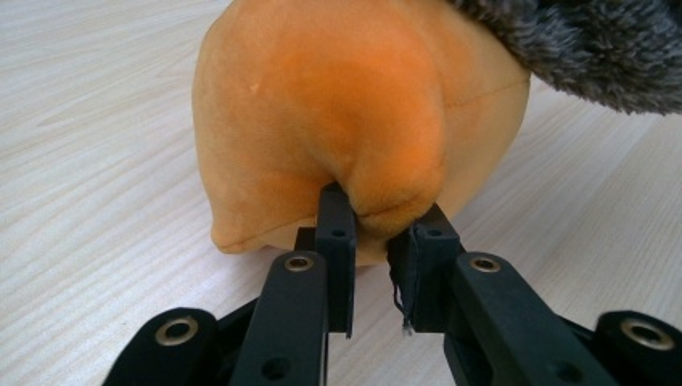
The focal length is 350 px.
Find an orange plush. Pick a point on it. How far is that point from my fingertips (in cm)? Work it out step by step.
Where the fingertips would meet: at (370, 216), depth ≈ 11.4 cm
Orange plush: at (361, 92), depth ≈ 7.0 cm
Forward = object depth - fingertip depth = 7.0 - 11.4 = -4.4 cm
Right of the fingertips ≈ -0.6 cm
Down from the fingertips ≈ -2.8 cm
Distance = √(forward² + right² + down²) = √((-4.4)² + (-0.6)² + (-2.8)²) = 5.2 cm
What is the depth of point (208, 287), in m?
0.156
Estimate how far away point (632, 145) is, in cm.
23.1
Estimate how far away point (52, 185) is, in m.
0.179
